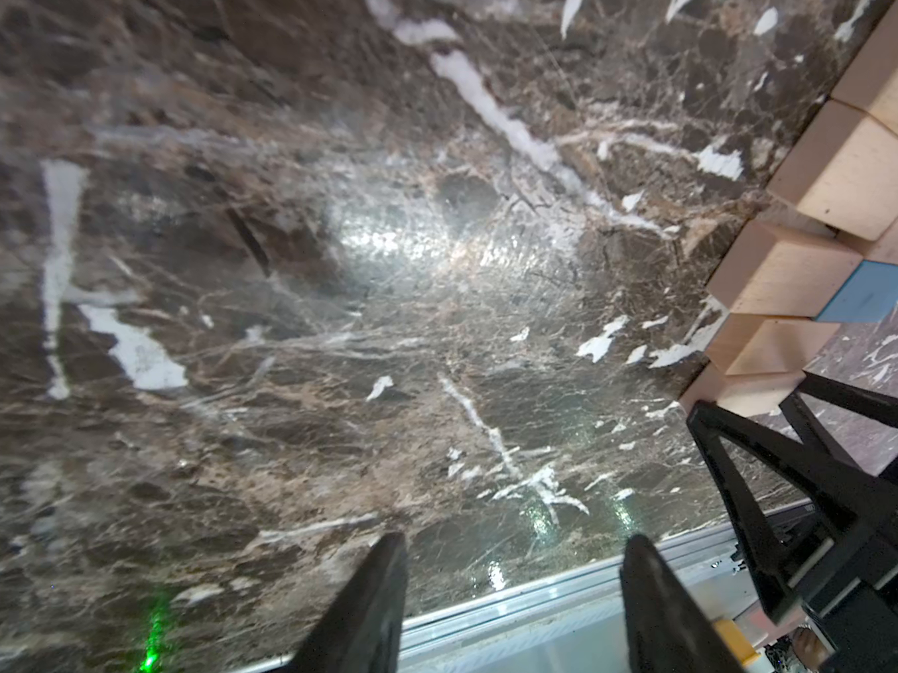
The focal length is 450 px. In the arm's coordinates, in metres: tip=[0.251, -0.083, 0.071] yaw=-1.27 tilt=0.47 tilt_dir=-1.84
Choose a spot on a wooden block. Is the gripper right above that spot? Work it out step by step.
Wooden block: at (856, 172)
Going straight down, the gripper lands at: (436, 355)
Gap right in the image ~ 0.136 m
Gap up in the image ~ 0.039 m
Image right, in the arm's axes = (cos(yaw), sin(yaw)) = (cos(-1.27), sin(-1.27)) = (0.296, -0.955)
Image up, in the arm's axes = (-sin(yaw), cos(yaw)) = (0.955, 0.296)
Move = gap right * image right + gap up * image up = 0.136 * (0.296, -0.955) + 0.039 * (0.955, 0.296) = (0.078, -0.118) m
New position = tip + move = (0.251, -0.083) + (0.078, -0.118) = (0.329, -0.201) m
Length of the move = sqrt(0.078**2 + (-0.118)**2) = 0.141 m
Lined up (within 0.02 m)? 0.141 >= 0.02, so no
